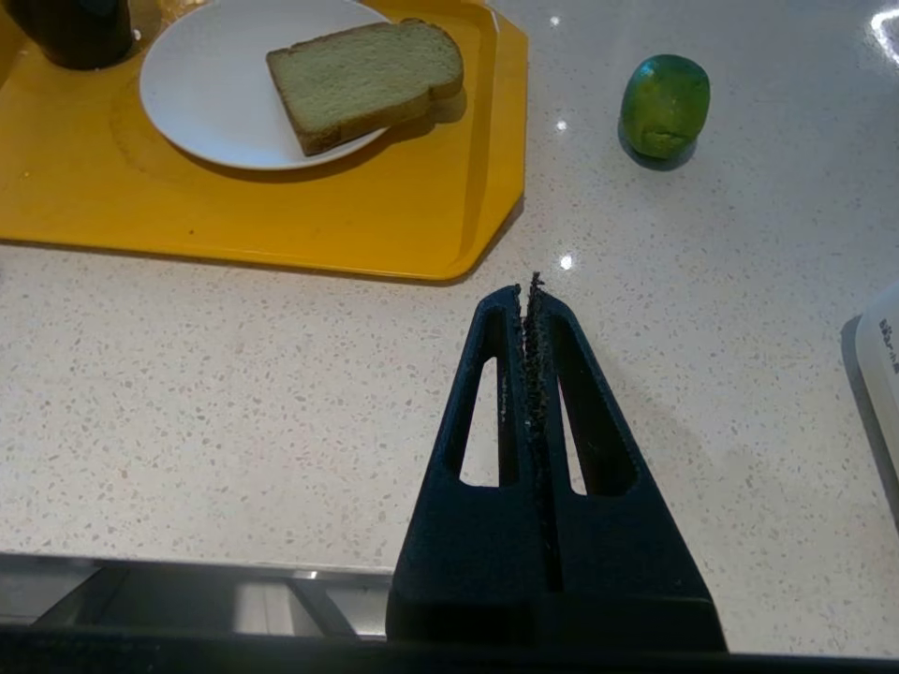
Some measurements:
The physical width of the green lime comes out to 0.059 metres.
